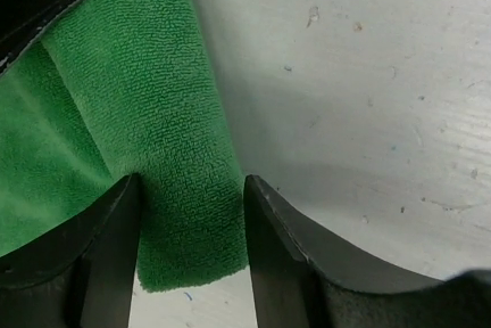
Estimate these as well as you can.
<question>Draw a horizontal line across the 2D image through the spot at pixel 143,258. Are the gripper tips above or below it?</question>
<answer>In the 2D image, the gripper tips are above the spot at pixel 143,258.</answer>
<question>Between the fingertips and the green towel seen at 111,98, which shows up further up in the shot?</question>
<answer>The green towel seen at 111,98 is further up in the shot.</answer>
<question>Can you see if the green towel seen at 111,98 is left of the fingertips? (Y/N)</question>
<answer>Y</answer>
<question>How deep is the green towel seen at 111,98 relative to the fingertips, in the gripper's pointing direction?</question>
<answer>18 mm ahead.</answer>
